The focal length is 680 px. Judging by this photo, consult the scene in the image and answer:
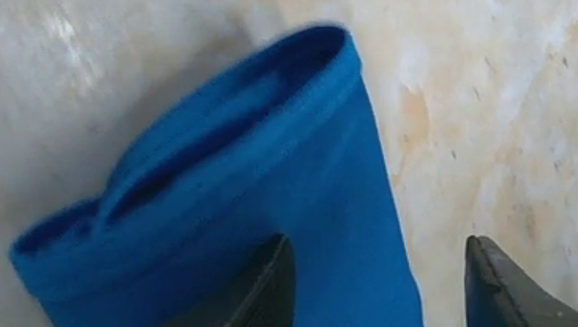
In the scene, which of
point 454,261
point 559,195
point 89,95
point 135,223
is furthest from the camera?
point 559,195

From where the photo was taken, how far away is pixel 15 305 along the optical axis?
14.7cm

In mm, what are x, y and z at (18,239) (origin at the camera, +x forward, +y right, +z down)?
(142, -52, 15)

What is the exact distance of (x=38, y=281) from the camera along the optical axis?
13.2cm

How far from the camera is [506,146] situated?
24.0 centimetres

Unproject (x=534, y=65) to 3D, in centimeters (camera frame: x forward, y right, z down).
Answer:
(24.5, 9.2, -3.7)

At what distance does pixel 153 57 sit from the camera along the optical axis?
0.515ft

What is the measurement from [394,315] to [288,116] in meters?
0.07

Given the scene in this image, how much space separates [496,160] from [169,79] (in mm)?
130

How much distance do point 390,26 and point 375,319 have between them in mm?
85

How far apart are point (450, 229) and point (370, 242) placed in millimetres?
69

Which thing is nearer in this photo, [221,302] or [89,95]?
[221,302]

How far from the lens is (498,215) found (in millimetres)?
243

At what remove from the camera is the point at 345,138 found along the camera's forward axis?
0.15 m

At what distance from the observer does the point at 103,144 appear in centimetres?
15.3

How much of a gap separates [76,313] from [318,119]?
0.06 m

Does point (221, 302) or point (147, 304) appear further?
point (147, 304)

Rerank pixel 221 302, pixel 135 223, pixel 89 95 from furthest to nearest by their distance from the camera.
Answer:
pixel 89 95
pixel 135 223
pixel 221 302

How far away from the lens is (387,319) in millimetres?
179

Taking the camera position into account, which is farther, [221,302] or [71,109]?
[71,109]

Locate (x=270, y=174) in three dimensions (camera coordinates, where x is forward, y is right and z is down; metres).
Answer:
(0.142, -0.003, 0.002)

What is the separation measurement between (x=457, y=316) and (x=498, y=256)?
11.8 cm

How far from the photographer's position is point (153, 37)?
0.16 metres
